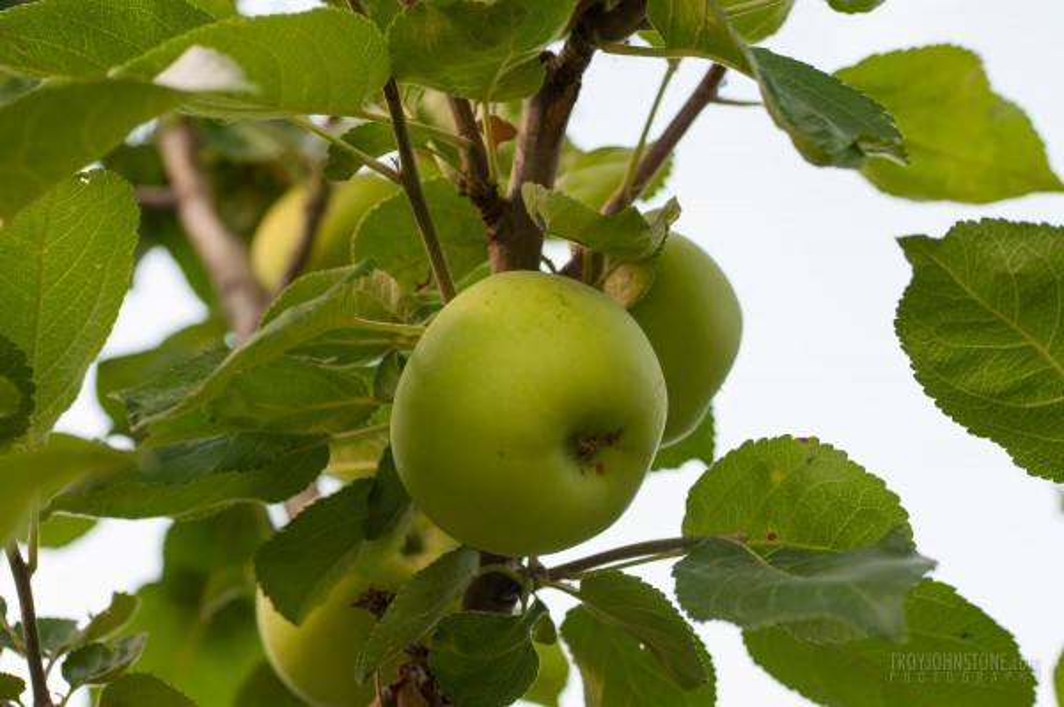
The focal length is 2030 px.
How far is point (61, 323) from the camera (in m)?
0.531
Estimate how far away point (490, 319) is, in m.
0.482
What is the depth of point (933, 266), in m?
0.504
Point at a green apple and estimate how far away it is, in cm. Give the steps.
Pixel: (527, 413)
Opposite edges: (463, 541), (591, 289)
Span in pixels = √((591 − 463)² + (541 − 289)²) = 283 px
True span ≈ 6.7 cm
Depth = focal length × true span / span in pixels = 2030 × 6.7 / 283 = 48.1 cm
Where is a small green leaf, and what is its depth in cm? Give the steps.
Pixel: (284, 62)
Opposite edges: (126, 66), (387, 61)
Span in pixels = √((387 − 126)² + (66 − 61)²) = 261 px
True span ≈ 6.1 cm
Depth = focal length × true span / span in pixels = 2030 × 6.1 / 261 = 47.4 cm
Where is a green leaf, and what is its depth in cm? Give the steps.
Pixel: (201, 477)
Opposite edges: (45, 509), (325, 456)
Span in pixels = √((325 − 45)² + (509 − 456)²) = 285 px
True span ≈ 7.9 cm
Depth = focal length × true span / span in pixels = 2030 × 7.9 / 285 = 56.3 cm
